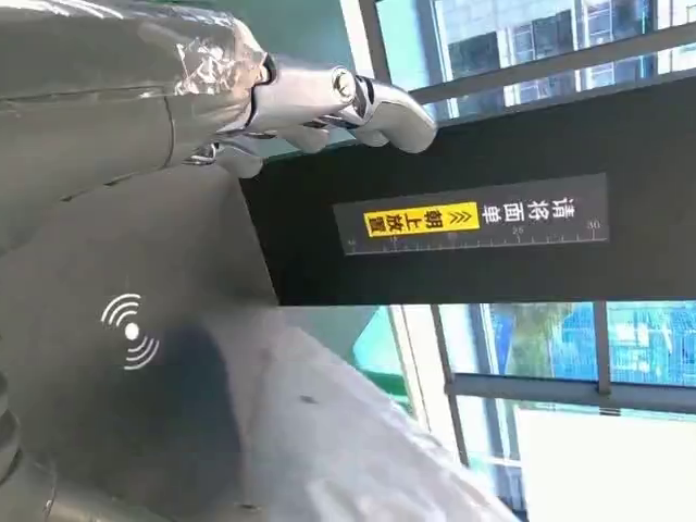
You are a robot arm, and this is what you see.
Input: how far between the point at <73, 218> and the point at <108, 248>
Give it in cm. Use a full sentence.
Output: From the point at <73, 218> to the point at <108, 248> it is 3 cm.
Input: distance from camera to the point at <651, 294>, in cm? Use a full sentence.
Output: In camera coordinates, the point at <651, 294> has a depth of 33 cm.
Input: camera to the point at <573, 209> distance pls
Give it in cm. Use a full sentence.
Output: From where the picture was taken, the point at <573, 209> is about 33 cm away.
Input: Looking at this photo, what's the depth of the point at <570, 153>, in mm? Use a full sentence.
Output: From the lens, the point at <570, 153> is about 313 mm away.
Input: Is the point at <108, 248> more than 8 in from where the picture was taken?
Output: Yes.
